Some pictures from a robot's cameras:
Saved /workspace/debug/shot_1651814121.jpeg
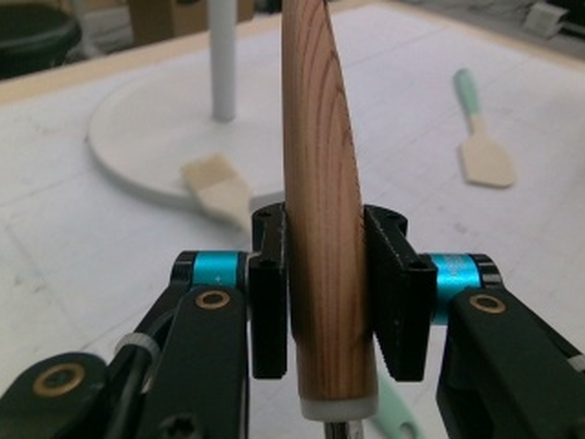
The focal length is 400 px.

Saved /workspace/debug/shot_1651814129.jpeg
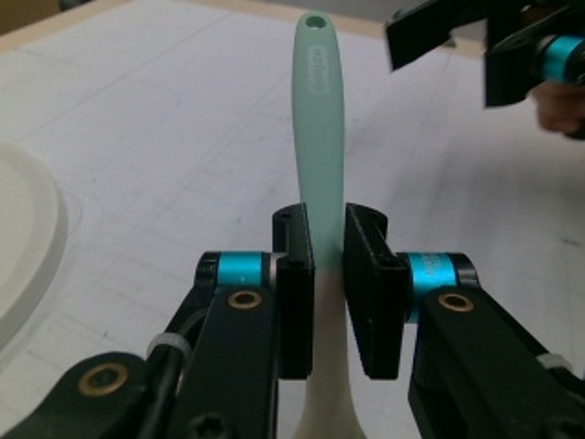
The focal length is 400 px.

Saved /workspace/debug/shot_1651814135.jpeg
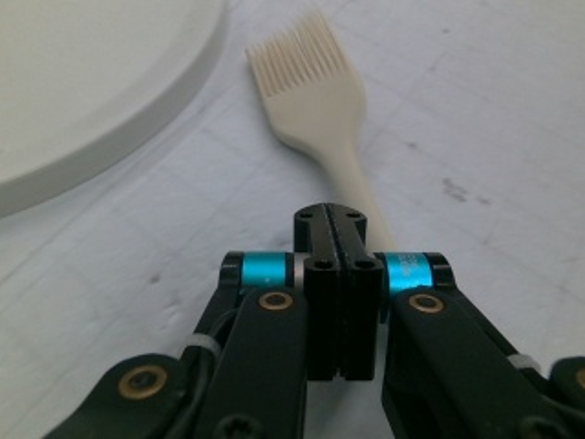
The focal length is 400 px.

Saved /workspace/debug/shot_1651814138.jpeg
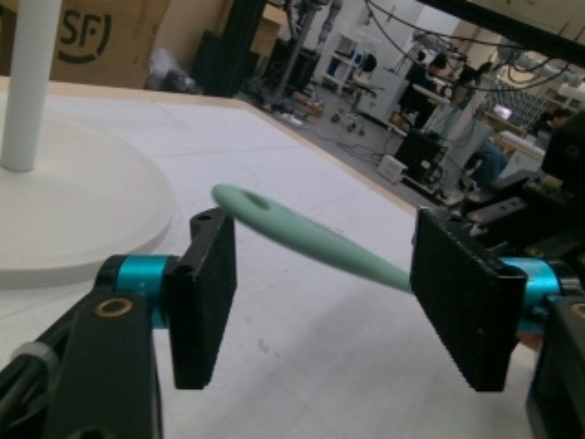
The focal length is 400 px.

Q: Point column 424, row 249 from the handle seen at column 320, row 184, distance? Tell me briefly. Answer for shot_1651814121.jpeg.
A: Close to 7.3 inches.
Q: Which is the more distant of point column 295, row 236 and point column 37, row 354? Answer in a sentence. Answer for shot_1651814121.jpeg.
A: Point column 37, row 354 is the more distant one.
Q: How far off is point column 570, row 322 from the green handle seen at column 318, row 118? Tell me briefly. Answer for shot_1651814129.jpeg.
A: About 6.4 inches apart.
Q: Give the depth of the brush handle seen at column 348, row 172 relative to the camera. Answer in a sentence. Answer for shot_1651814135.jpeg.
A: The brush handle seen at column 348, row 172 sits about 4.8 inches away.
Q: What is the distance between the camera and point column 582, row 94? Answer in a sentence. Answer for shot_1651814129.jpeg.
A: It's 8.5 inches away.
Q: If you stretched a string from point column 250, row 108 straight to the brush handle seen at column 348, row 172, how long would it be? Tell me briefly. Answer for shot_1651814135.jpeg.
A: roughly 1.7 inches
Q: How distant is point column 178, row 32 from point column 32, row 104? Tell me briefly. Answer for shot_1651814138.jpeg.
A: ~124.2 inches
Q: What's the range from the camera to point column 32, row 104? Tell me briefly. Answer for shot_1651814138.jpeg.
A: About 9.3 inches from the camera.
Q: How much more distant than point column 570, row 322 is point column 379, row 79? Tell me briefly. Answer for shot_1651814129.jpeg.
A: Looks like 6.7 inches.
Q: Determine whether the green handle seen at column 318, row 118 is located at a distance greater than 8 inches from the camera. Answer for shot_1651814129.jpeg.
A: No.
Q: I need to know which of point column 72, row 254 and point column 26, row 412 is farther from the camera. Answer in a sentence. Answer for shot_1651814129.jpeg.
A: Point column 72, row 254 is the more distant one.
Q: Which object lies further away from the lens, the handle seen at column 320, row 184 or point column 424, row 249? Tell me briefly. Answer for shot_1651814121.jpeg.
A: point column 424, row 249
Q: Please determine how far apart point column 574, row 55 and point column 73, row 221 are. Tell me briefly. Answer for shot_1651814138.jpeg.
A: Roughly 41.8 inches.
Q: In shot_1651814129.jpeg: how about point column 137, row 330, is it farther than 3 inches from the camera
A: Yes.
